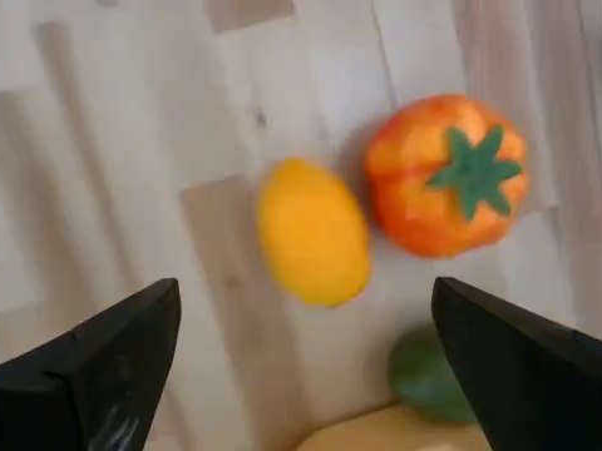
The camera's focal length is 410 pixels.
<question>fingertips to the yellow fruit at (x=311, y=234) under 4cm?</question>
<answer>nope</answer>
